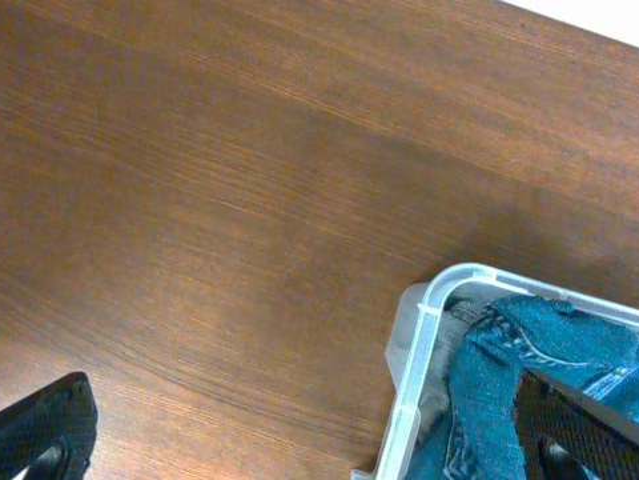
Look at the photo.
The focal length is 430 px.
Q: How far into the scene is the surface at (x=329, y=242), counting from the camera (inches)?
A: 14.9 in
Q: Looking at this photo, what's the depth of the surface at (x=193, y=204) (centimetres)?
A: 37.6 cm
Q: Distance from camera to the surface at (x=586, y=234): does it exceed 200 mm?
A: yep
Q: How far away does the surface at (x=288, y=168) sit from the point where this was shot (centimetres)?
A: 38.0 cm
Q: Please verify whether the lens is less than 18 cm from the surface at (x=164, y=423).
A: nope
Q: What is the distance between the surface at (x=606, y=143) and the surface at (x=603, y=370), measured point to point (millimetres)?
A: 222 mm
